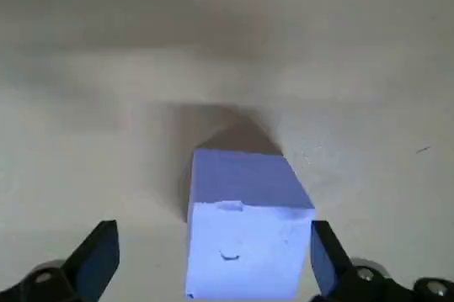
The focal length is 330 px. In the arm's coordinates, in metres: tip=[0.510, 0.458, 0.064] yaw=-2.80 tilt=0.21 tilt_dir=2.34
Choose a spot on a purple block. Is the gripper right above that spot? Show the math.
Purple block: pixel (252, 212)
Where the gripper would land: (217, 223)
Offset right in the picture ≈ 0.017 m
Offset up in the picture ≈ 0.009 m
Picture right, in the arm's axes = (cos(yaw), sin(yaw)) = (cos(-2.80), sin(-2.80)) = (-0.942, -0.335)
Picture up, in the arm's axes = (-sin(yaw), cos(yaw)) = (0.335, -0.942)
Move = offset right · picture right + offset up · picture up = 0.017 · (-0.942, -0.335) + 0.009 · (0.335, -0.942) = (-0.013, -0.014) m
Goal = tip + move = (0.510, 0.458) + (-0.013, -0.014) = (0.497, 0.444) m
Distance to move = √((-0.013)² + (-0.014)²) = 0.019 m
Lined up (within 0.02 m)? 0.019 < 0.02, so yes
